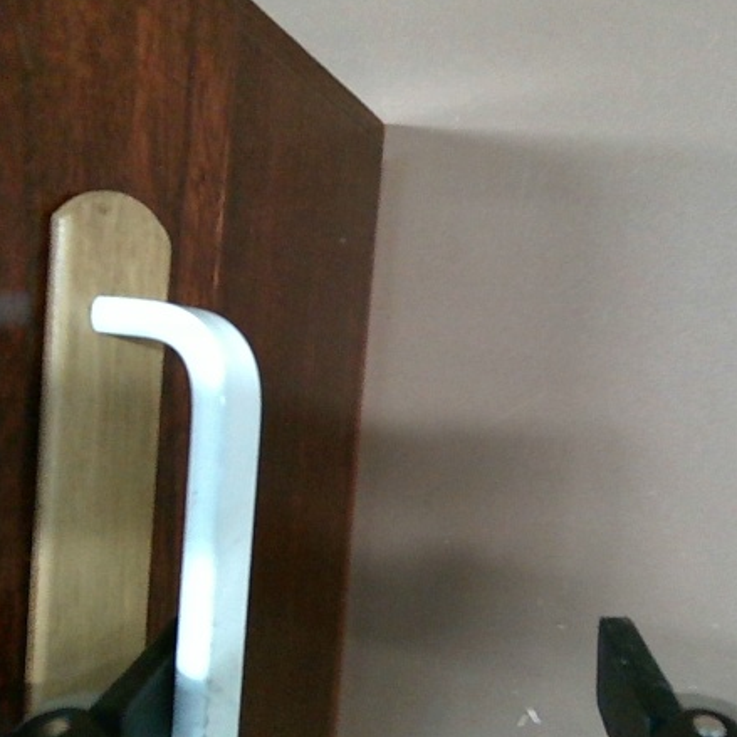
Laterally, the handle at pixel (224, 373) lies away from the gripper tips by 3 cm to the left.
